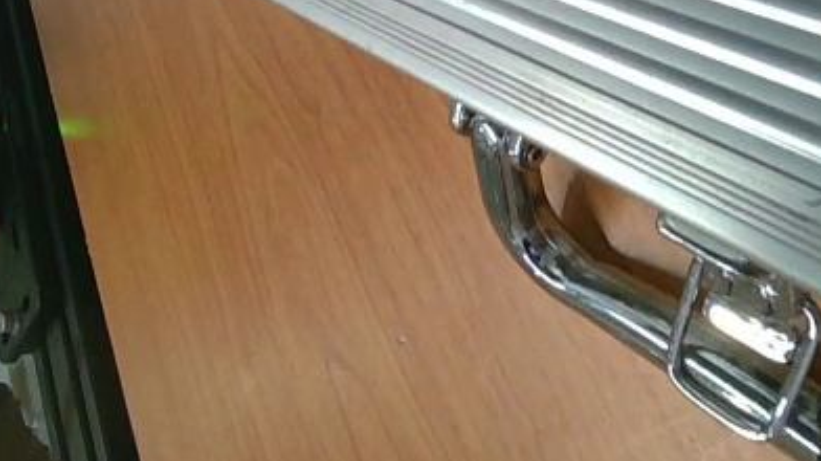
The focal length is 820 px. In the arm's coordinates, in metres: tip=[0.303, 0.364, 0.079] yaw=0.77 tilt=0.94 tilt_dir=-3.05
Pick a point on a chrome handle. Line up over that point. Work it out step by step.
Chrome handle: at (765, 407)
Where the gripper would land: (680, 369)
Gap right in the picture ≈ 0.013 m
Gap up in the picture ≈ -0.003 m
Picture right, in the arm's axes = (cos(yaw), sin(yaw)) = (cos(0.77), sin(0.77)) = (0.718, 0.696)
Picture up, in the arm's axes = (-sin(yaw), cos(yaw)) = (-0.696, 0.718)
Move = gap right × picture right + gap up × picture up = 0.013 × (0.718, 0.696) + (-0.003) × (-0.696, 0.718) = (0.011, 0.007) m
New position = tip + move = (0.303, 0.364) + (0.011, 0.007) = (0.314, 0.371) m
Distance to move = √(0.011² + 0.007²) = 0.013 m
Lined up before the move (within 0.02 m)? 0.013 < 0.02, so yes
